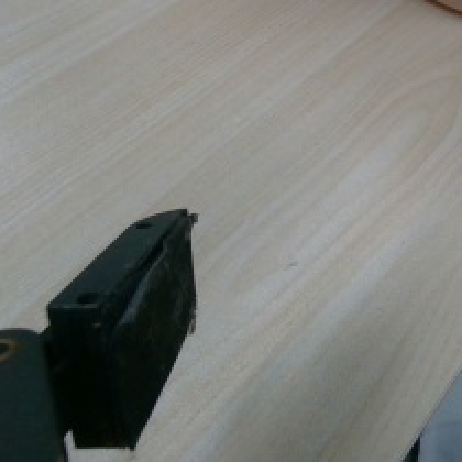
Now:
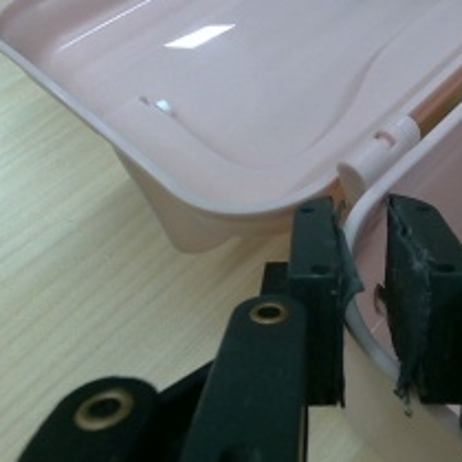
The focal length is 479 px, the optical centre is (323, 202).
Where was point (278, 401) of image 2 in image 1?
on the gripper
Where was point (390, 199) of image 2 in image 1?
on the gripper
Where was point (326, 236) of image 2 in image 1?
on the gripper
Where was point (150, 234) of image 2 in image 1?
out of view
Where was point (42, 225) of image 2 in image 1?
out of view
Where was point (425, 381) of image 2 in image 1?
on the gripper
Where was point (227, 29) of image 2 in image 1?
out of view
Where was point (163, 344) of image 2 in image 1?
out of view
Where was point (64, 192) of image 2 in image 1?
out of view
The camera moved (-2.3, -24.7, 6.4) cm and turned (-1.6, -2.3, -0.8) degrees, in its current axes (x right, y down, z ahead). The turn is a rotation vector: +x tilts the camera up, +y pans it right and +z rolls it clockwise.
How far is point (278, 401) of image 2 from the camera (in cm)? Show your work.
Same point in image 1: it moves with the camera, so can't triangulate
Depth ≈ 5.5 cm
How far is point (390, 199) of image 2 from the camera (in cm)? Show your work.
Same point in image 1: it moves with the camera, so can't triangulate
Depth ≈ 9.4 cm
